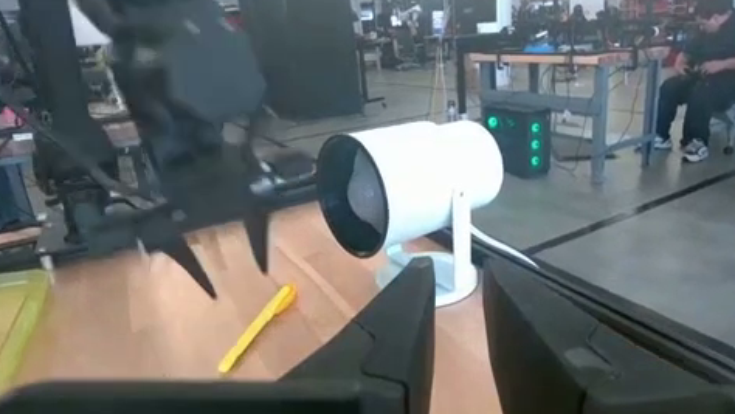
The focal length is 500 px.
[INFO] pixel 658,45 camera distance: 9.9 feet
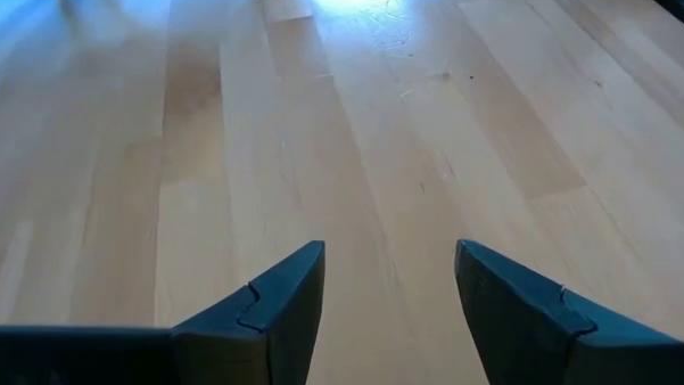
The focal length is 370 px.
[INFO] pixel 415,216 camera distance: 0.8 feet
